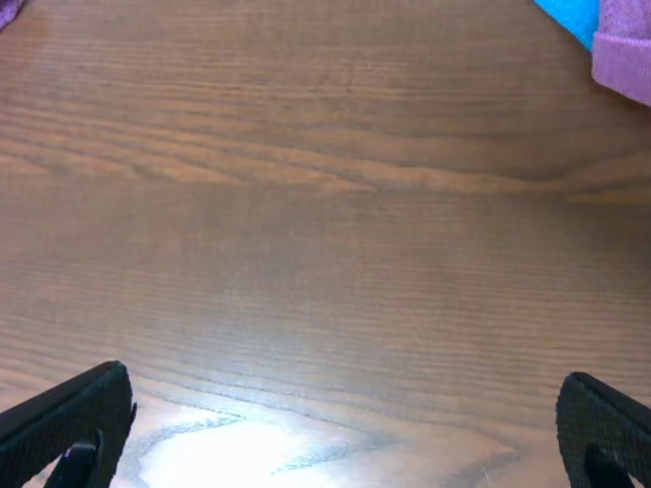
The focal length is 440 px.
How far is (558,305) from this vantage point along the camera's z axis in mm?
304

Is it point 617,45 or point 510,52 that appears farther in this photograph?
point 510,52

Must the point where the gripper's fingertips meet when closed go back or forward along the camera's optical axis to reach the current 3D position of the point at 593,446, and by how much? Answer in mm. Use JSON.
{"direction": "back", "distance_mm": 17}

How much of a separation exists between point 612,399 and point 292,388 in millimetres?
271

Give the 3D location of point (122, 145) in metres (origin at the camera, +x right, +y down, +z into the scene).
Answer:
(-0.176, -0.086, 0.388)

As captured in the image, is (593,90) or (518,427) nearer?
(518,427)

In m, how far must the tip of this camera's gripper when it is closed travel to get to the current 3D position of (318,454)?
0.246

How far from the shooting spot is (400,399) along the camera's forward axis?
0.310 metres

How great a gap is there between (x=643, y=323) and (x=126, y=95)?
0.451 metres

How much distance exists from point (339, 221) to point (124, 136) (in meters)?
0.208

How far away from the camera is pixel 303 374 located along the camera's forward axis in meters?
0.325

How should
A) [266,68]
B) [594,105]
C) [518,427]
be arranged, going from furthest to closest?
1. [266,68]
2. [594,105]
3. [518,427]

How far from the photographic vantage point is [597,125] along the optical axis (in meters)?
0.324

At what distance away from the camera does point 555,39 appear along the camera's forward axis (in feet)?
1.126

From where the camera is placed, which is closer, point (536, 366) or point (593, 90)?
point (536, 366)

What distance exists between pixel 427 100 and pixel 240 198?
171mm

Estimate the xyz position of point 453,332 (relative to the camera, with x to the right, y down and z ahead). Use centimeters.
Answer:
(9.2, 6.4, 31.3)

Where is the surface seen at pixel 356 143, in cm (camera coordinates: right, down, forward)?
(2.5, -8.1, 35.4)

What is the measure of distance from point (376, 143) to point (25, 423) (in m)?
0.313

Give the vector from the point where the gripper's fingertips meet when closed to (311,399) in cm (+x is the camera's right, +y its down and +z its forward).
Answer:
(-1.3, 7.8, 22.6)

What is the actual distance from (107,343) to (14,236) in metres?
0.134

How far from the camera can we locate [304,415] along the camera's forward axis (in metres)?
0.319

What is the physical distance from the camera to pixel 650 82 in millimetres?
301

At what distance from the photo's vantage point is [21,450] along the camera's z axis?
6.7 centimetres

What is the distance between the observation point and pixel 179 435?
33.1 cm

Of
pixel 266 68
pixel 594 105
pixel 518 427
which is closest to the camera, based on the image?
pixel 518 427

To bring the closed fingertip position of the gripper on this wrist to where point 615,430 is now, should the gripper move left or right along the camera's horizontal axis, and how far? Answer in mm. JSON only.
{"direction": "right", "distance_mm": 46}
